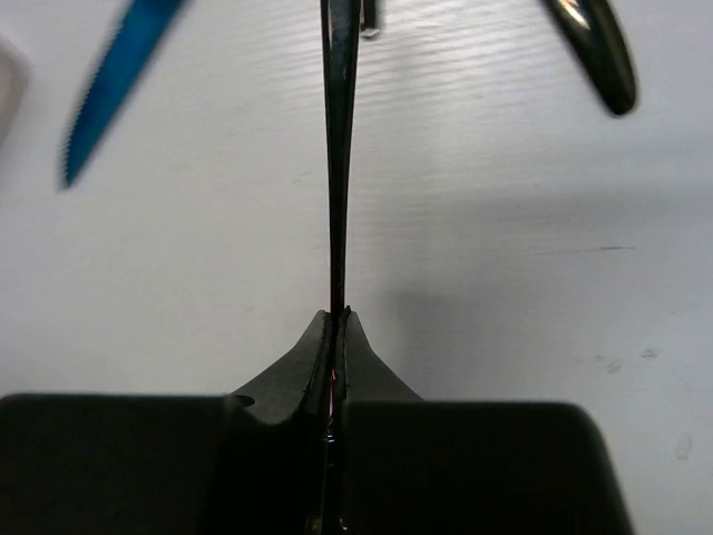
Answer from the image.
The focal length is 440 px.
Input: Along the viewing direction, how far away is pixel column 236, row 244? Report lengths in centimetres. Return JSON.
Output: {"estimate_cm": 21.9}
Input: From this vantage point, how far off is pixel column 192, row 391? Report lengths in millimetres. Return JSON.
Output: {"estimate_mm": 257}
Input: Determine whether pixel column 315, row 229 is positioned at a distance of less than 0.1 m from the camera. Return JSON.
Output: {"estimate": false}
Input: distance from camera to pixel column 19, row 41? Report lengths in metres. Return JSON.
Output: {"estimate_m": 0.211}
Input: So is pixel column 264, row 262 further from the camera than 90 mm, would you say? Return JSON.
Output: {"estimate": true}
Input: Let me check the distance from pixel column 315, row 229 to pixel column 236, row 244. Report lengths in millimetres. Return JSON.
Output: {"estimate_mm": 43}
